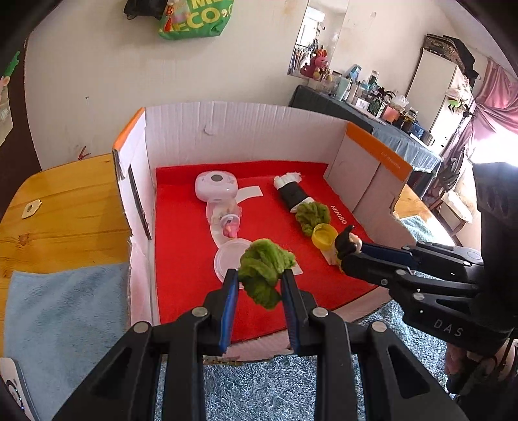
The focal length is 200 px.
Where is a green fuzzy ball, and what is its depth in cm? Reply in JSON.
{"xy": [311, 214], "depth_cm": 21.8}
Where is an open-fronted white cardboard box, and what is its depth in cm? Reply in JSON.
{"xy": [367, 174], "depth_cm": 23.8}
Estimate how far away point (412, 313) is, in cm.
7.8
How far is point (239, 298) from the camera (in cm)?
15.8
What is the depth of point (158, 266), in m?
0.163
